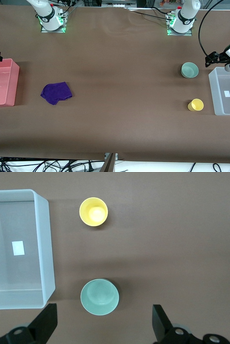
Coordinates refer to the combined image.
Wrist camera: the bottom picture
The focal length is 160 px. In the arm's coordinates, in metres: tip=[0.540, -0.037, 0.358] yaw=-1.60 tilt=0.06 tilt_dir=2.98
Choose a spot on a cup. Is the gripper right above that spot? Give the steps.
Cup: pixel (93, 211)
Going straight down, the gripper lands at: (113, 248)
Gap right in the picture: about -0.063 m
Gap up in the picture: about 0.119 m
Picture right, in the arm's axes = (cos(yaw), sin(yaw)) = (cos(-1.60), sin(-1.60)) = (-0.029, -1.000)
Picture up, in the arm's axes = (-sin(yaw), cos(yaw)) = (1.000, -0.029)
Move = gap right * picture right + gap up * picture up = -0.063 * (-0.029, -1.000) + 0.119 * (1.000, -0.029) = (0.121, 0.060) m
Target = tip + move = (0.540, -0.037) + (0.121, 0.060) = (0.661, 0.023) m
Distance to move = sqrt(0.121^2 + 0.060^2) = 0.135 m
Lined up (within 0.02 m)? 0.135 >= 0.02, so no
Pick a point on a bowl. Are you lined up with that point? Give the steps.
Bowl: pixel (100, 297)
Going straight down, the gripper lands at: (113, 248)
Gap right in the picture: about -0.050 m
Gap up in the picture: about -0.168 m
Picture right, in the arm's axes = (cos(yaw), sin(yaw)) = (cos(-1.60), sin(-1.60)) = (-0.029, -1.000)
Picture up, in the arm's axes = (-sin(yaw), cos(yaw)) = (1.000, -0.029)
Move = gap right * picture right + gap up * picture up = -0.050 * (-0.029, -1.000) + (-0.168) * (1.000, -0.029) = (-0.167, 0.055) m
Target = tip + move = (0.540, -0.037) + (-0.167, 0.055) = (0.373, 0.018) m
Distance to move = sqrt((-0.167)^2 + 0.055^2) = 0.176 m
Lined up (within 0.02 m)? 0.176 >= 0.02, so no
